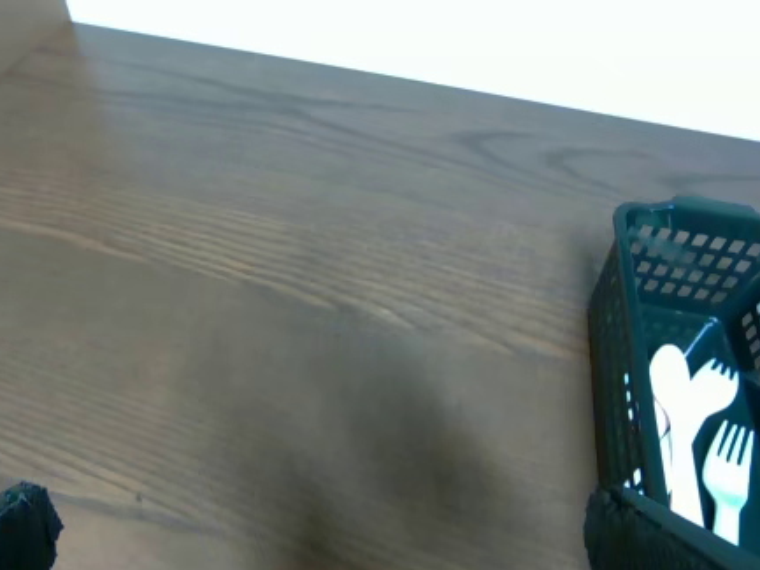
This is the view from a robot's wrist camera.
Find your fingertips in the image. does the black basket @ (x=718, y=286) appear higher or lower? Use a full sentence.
In the image, the black basket @ (x=718, y=286) appears higher than the fingertips.
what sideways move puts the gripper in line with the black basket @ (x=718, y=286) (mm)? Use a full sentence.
Taken left-right from the claw, the black basket @ (x=718, y=286) is located 295 millimetres right.
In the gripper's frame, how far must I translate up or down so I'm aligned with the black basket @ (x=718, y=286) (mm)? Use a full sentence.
The gripper's vertical error to the black basket @ (x=718, y=286), expressed in its own frame, is 90 millimetres down.
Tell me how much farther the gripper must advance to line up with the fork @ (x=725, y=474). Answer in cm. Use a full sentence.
The approach depth from the fingertips to the fork @ (x=725, y=474) is about 19.9 centimetres.
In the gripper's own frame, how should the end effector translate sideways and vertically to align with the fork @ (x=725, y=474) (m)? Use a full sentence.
To line the gripper up with the fork @ (x=725, y=474) in its own frame, it should move 0.253 metres right and 0.168 metres down.
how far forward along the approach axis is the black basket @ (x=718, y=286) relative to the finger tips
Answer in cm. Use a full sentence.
For the fingertips to be even with the black basket @ (x=718, y=286), the arm must advance 31.0 centimetres.
